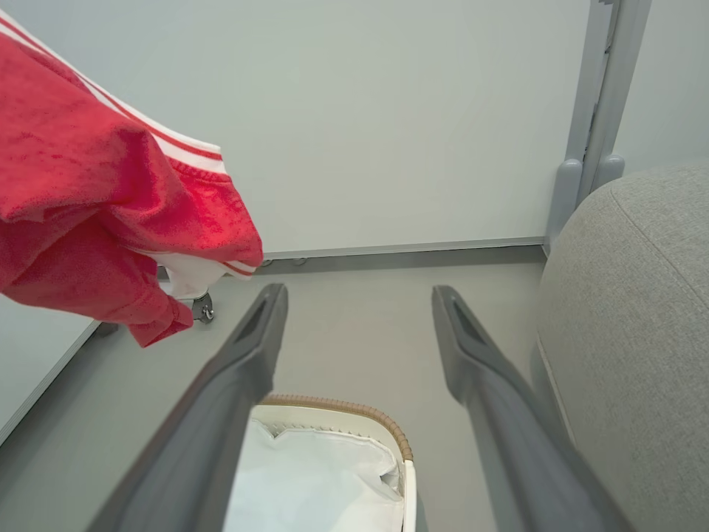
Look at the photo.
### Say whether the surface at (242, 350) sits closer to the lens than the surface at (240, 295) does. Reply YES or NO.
YES

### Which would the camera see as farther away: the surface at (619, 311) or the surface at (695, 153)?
the surface at (695, 153)

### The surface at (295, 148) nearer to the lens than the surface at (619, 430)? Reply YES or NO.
NO

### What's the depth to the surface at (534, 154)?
24.7 inches

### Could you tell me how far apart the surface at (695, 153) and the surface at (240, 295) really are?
35.8 inches

